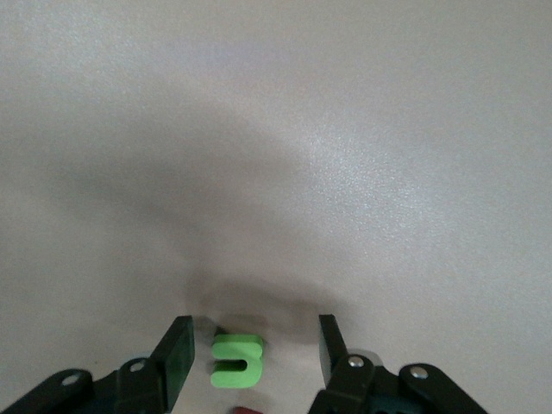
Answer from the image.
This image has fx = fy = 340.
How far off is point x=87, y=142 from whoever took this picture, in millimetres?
Maybe 150 millimetres.
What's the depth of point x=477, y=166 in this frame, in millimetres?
Close to 155 millimetres.
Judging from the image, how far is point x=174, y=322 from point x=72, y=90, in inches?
approx 4.4 inches
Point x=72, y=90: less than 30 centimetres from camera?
Yes.
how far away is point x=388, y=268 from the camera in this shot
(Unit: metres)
About 0.159 metres from the camera.
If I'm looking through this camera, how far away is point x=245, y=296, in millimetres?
It's 159 millimetres away.
